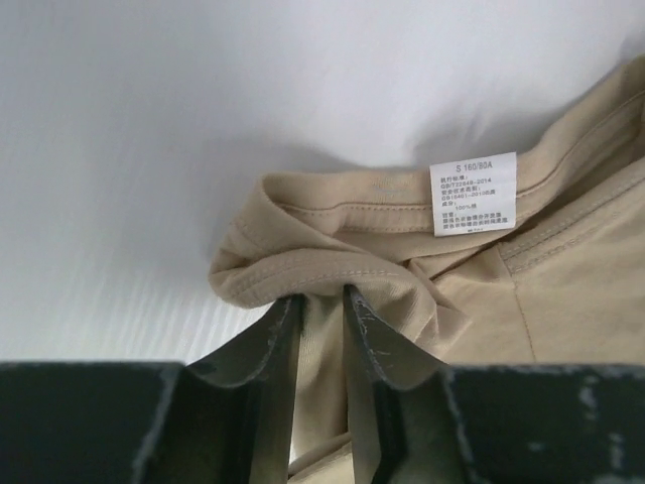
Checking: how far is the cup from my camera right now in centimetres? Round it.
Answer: Not visible.
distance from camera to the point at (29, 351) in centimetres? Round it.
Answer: 14 cm.
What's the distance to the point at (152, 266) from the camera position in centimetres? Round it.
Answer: 13 cm.
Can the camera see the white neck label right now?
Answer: Yep.
